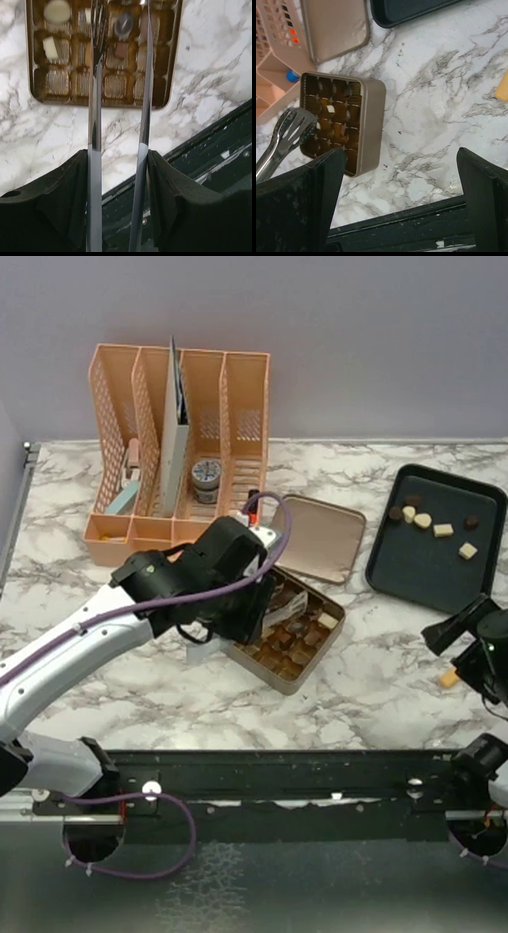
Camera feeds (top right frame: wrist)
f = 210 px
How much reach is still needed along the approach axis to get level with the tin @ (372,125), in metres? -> 0.165
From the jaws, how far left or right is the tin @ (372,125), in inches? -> 2.3 left
